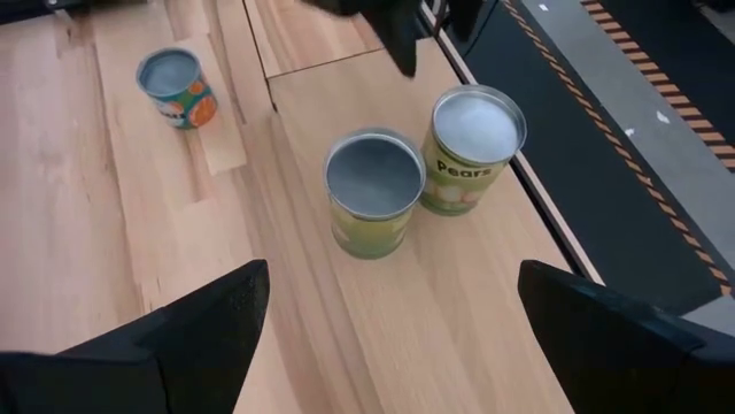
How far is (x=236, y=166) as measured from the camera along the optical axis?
1.347 ft

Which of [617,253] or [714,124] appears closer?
[617,253]

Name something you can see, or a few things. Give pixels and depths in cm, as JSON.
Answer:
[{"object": "yellow-green can", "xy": [373, 189], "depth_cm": 24.8}]

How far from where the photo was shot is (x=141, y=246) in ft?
1.219

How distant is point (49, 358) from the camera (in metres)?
0.041

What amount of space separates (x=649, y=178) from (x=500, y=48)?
79.5cm

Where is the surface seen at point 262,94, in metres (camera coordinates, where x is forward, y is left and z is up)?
(0.449, 0.123, 0.139)

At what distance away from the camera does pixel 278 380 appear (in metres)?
0.329

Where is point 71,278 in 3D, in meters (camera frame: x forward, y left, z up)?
(0.357, 0.281, -0.065)

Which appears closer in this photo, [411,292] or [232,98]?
[411,292]

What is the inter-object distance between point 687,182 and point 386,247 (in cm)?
164.4

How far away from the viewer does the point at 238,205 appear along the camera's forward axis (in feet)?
1.288

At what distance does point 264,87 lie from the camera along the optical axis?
1.487ft

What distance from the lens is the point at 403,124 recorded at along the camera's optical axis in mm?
385

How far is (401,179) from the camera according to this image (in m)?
0.253

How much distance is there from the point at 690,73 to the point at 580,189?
85.5 centimetres

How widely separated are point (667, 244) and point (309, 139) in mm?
1468

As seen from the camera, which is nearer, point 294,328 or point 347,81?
point 294,328
